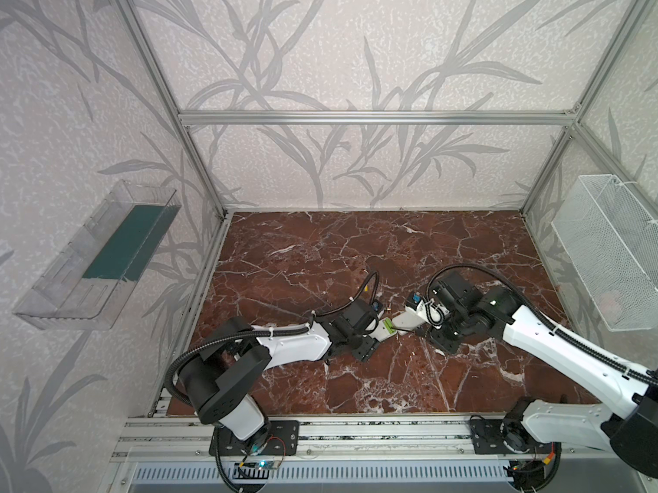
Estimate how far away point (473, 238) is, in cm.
116.8
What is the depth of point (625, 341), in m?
0.823
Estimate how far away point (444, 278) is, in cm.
61.8
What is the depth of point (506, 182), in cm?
120.9
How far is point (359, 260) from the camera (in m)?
1.104
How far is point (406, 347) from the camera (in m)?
0.906
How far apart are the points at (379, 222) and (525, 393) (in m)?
0.702
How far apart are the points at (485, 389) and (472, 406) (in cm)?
6.0
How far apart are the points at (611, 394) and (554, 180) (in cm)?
87.9
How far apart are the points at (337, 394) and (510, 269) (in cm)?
68.9
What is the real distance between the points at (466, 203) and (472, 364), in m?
0.648
